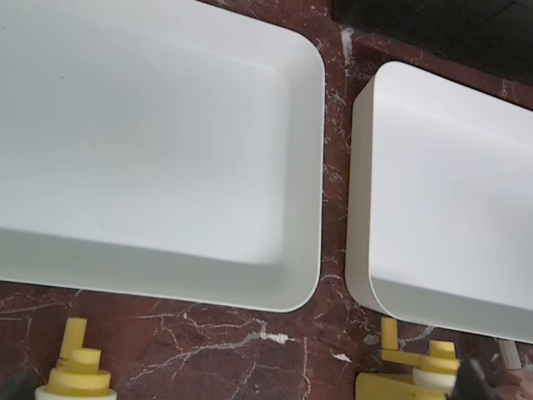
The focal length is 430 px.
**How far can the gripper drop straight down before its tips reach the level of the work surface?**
~189 millimeters

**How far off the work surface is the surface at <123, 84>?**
~0 millimeters

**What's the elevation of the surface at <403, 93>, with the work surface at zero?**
~16 millimeters

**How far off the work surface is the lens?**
~289 millimeters

